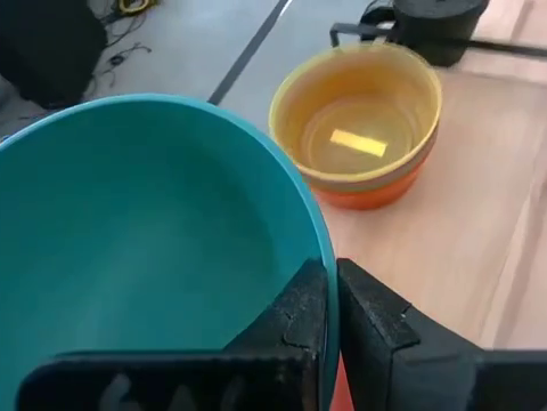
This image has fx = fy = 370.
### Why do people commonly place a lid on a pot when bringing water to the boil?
A lid traps heat, so the water boils sooner.

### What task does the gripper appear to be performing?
Gripping and moving a bowl

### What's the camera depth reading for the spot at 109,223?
0.167 meters from the camera.

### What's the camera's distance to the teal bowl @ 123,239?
Close to 0.169 meters.

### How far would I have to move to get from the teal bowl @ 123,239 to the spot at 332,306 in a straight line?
Close to 0.113 meters.

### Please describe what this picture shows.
A black gripper holds the edge of a large teal bowl, while a yellow bowl rests in an orange one on a light wooden surface with dark equipment and cables in the background.

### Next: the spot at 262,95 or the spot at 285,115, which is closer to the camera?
Looks like the spot at 285,115.

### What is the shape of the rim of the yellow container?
The rim of the yellow container is round.

